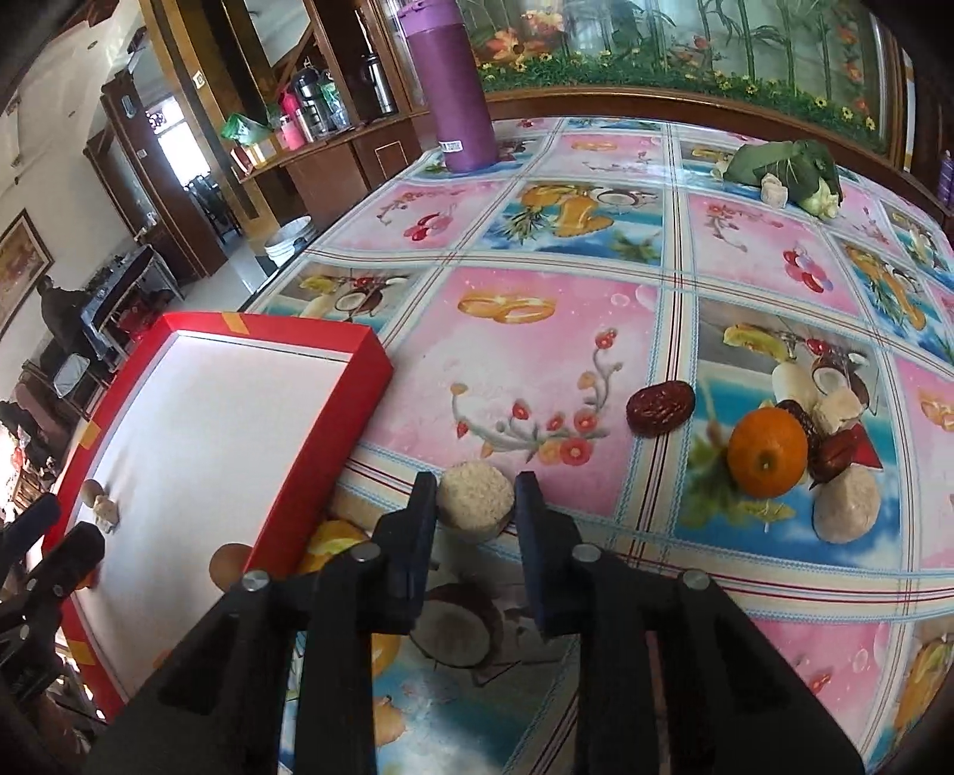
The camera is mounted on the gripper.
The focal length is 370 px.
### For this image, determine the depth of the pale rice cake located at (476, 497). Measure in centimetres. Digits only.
11.7

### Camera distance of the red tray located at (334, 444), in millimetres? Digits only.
141

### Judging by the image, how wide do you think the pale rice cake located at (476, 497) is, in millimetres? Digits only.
27

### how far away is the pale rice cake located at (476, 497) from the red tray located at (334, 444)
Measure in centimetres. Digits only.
6.4

